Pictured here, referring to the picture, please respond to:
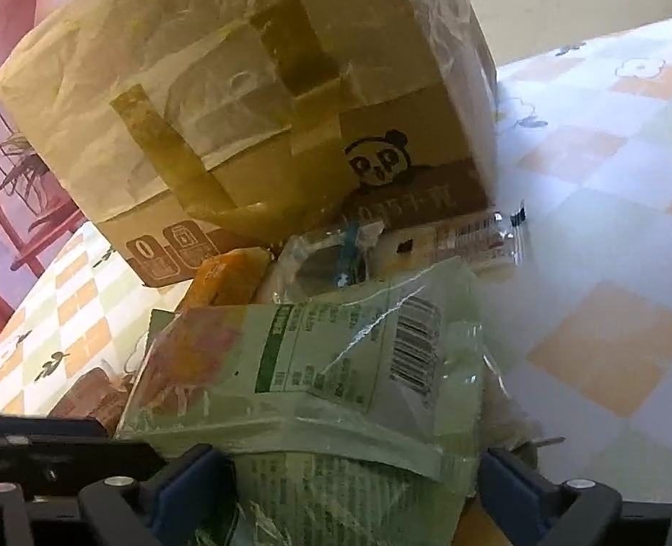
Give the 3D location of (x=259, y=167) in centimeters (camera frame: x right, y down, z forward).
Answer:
(-4.5, -6.2, 31.2)

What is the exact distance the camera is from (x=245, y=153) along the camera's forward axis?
30.7 cm

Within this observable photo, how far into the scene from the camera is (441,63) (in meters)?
0.249

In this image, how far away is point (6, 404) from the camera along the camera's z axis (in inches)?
16.98

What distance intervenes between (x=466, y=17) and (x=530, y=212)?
0.523 feet

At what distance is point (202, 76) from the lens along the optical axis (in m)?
0.277

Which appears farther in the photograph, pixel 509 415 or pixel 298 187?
pixel 298 187

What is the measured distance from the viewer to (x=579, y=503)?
80mm

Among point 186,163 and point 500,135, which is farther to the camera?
point 500,135

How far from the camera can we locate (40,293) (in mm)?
605

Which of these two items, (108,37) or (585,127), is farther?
(585,127)

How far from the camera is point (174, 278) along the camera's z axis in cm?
41.6

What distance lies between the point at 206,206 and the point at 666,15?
1.631 meters

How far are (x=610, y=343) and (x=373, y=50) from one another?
0.172 meters

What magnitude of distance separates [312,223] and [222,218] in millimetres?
62

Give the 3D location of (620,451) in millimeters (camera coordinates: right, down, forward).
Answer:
(99, 60, 161)

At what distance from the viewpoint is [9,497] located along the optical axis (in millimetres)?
75

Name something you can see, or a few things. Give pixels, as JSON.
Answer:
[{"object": "crumpled green packet", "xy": [323, 373]}]
